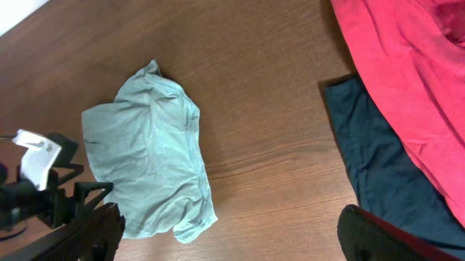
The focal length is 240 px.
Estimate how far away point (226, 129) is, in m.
0.37
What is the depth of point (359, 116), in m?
0.31
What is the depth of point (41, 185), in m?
0.33
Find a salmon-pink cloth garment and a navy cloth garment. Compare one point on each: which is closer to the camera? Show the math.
Salmon-pink cloth garment: at (404, 33), depth ≈ 26.2 cm
Navy cloth garment: at (397, 195), depth ≈ 29.8 cm
Compare the depths: 26.2 < 29.8
Answer: salmon-pink cloth garment
